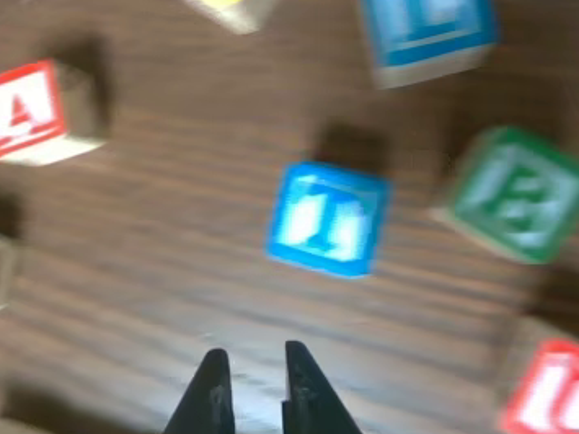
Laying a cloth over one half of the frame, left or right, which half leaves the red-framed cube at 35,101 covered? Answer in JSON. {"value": "left"}
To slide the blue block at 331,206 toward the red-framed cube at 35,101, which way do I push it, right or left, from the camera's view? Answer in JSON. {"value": "left"}
